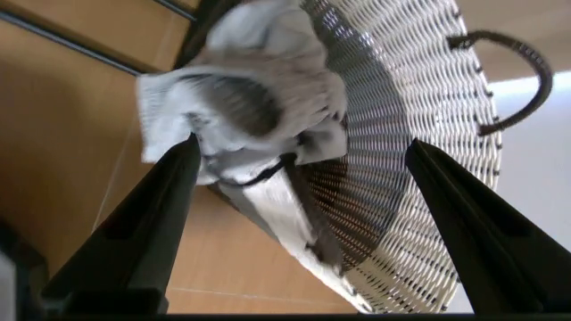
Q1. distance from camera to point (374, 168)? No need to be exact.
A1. 24 in

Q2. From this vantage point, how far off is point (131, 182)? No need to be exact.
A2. 23 in

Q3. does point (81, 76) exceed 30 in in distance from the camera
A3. no

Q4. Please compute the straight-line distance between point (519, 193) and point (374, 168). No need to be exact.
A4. 17 in

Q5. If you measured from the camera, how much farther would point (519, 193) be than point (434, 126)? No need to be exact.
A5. 9 in

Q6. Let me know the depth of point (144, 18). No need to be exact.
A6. 22 in

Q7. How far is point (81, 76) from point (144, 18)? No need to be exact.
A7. 6 in

